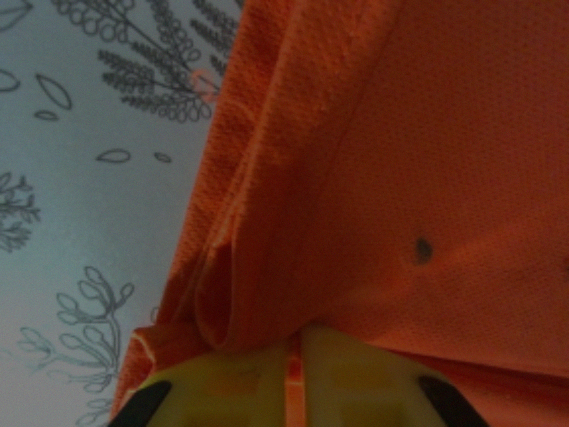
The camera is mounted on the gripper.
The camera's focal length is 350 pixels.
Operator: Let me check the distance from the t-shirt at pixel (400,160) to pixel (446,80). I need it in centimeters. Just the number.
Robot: 1.9
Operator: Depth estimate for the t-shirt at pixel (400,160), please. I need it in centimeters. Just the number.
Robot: 7.8
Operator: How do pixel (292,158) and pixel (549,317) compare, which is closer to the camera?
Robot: pixel (292,158)
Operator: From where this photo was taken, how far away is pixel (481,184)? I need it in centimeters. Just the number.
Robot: 8.4
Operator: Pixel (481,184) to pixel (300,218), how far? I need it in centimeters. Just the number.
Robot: 4.6
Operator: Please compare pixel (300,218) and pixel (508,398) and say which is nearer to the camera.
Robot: pixel (300,218)
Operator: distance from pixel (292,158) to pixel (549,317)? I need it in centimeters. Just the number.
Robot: 9.4
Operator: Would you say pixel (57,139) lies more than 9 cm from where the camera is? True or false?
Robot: False
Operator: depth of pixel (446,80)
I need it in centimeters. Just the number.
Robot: 7.3
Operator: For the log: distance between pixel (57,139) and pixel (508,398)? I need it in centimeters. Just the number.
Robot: 14.7
